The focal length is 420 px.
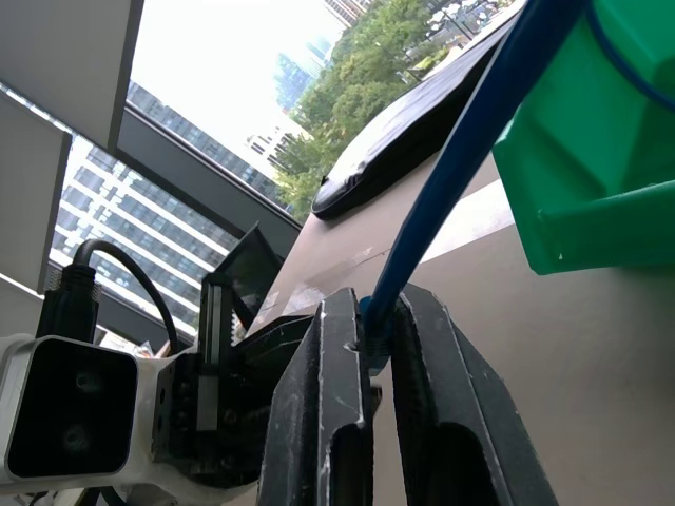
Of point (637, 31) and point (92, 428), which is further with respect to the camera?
point (637, 31)

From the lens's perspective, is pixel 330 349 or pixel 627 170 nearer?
pixel 330 349

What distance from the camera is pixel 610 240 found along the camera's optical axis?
0.555 ft

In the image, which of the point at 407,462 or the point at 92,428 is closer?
the point at 407,462

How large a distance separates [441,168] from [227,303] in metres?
0.139

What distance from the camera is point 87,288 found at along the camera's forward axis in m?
0.173

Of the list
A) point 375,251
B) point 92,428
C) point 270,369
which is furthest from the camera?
point 375,251

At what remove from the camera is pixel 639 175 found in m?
0.212

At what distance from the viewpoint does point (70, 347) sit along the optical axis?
0.147m

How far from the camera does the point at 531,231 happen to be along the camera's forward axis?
19.2cm

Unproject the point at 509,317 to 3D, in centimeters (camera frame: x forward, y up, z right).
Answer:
(23.5, -3.7, 10.1)

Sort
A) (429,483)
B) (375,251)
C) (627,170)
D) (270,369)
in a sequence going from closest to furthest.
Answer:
(429,483) < (270,369) < (627,170) < (375,251)

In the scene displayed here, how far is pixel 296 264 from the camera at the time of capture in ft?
2.315

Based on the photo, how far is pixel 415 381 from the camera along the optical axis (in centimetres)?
6.7

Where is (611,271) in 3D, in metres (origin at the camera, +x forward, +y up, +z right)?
(0.198, -0.009, 0.135)

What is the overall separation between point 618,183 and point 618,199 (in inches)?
2.69

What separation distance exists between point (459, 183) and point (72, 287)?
16.7 cm

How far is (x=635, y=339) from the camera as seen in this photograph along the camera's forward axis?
0.559 ft

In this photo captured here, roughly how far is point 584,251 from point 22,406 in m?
0.220

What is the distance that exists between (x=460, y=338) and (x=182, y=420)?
0.125 m

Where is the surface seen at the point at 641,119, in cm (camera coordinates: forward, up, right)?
(22.8, 7.5, 17.3)

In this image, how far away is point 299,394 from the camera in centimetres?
6.5

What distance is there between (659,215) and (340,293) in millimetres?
137
